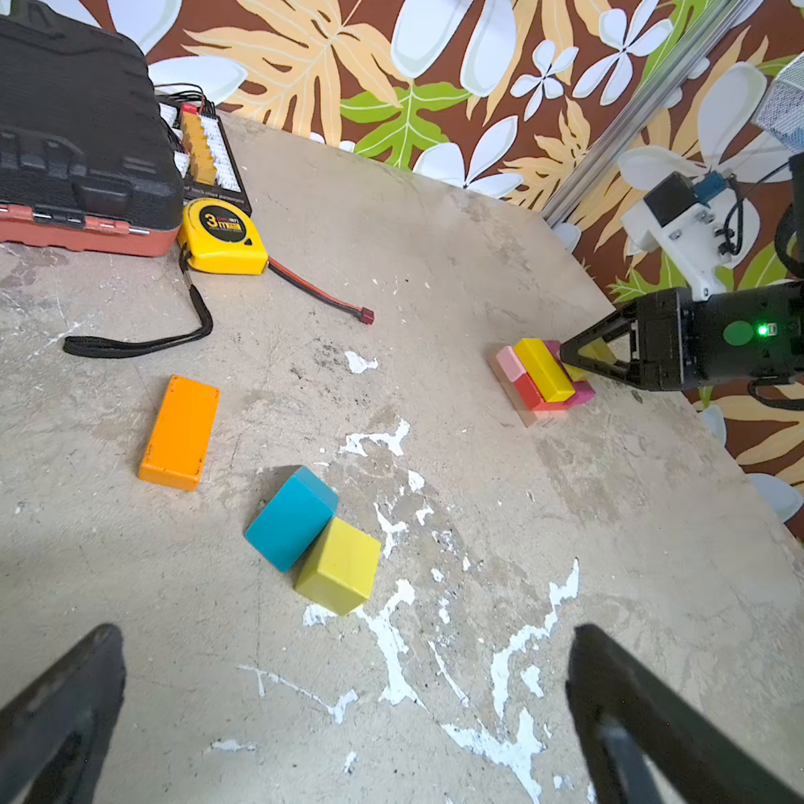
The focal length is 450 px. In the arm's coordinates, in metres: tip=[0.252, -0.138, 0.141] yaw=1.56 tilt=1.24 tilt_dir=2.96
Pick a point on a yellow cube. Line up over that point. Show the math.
Yellow cube: at (338, 573)
Where the gripper would land: (197, 745)
Error right in the image ≈ 0.046 m
Error up in the image ≈ 0.062 m
Image right, in the arm's axes = (cos(yaw), sin(yaw)) = (cos(1.56), sin(1.56)) = (0.011, 1.000)
Image up, in the arm's axes = (-sin(yaw), cos(yaw)) = (-1.000, 0.011)
Move = error right * image right + error up * image up = 0.046 * (0.011, 1.000) + 0.062 * (-1.000, 0.011) = (-0.061, 0.047) m
Goal = tip + move = (0.252, -0.138) + (-0.061, 0.047) = (0.191, -0.091) m
Length of the move = sqrt((-0.061)^2 + 0.047^2) = 0.077 m
Already lined up (within 0.02 m)? 0.077 >= 0.02, so no
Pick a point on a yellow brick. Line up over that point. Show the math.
Yellow brick: at (547, 375)
Where the gripper would land: (197, 745)
Error right in the image ≈ 0.239 m
Error up in the image ≈ 0.249 m
Image right, in the arm's axes = (cos(yaw), sin(yaw)) = (cos(1.56), sin(1.56)) = (0.011, 1.000)
Image up, in the arm's axes = (-sin(yaw), cos(yaw)) = (-1.000, 0.011)
Move = error right * image right + error up * image up = 0.239 * (0.011, 1.000) + 0.249 * (-1.000, 0.011) = (-0.246, 0.242) m
Goal = tip + move = (0.252, -0.138) + (-0.246, 0.242) = (0.006, 0.104) m
Length of the move = sqrt((-0.246)^2 + 0.242^2) = 0.345 m
Already lined up (within 0.02 m)? 0.345 >= 0.02, so no
